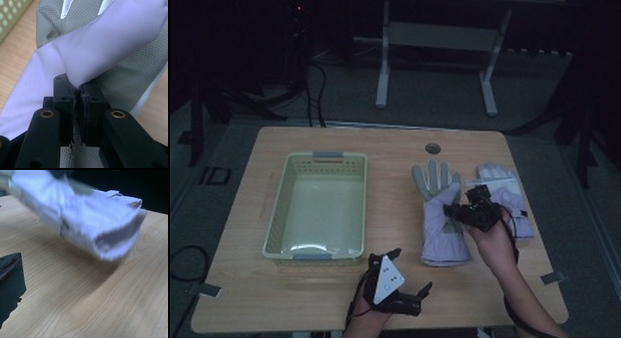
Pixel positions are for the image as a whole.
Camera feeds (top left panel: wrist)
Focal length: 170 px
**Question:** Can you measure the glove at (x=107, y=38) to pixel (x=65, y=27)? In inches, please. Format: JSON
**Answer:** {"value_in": 1.8}

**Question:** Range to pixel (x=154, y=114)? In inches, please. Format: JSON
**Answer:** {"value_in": 8.1}

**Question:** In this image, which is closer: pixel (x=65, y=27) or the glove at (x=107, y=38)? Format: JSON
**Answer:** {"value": "glove at (x=107, y=38)"}

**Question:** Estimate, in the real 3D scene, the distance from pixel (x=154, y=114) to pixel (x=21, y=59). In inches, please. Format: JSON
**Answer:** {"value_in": 7.9}

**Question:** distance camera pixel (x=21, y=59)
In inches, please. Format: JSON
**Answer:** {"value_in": 10.1}

